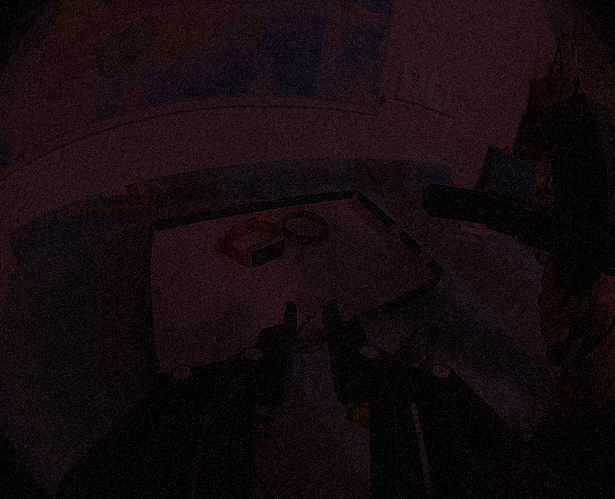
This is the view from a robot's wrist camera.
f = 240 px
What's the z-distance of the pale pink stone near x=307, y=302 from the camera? 0.126 metres.
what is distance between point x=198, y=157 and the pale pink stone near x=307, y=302 0.296 metres.
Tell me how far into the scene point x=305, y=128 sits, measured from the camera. 0.358 metres.
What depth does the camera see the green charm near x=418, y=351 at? 0.185 metres.
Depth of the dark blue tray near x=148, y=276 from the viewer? 0.188 metres.
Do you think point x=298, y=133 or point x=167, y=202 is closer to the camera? Point x=167, y=202.
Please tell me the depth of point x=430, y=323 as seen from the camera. 0.214 metres.
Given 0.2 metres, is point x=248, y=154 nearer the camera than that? No.
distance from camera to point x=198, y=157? 0.308 metres.
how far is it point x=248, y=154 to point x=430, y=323 0.343 metres.
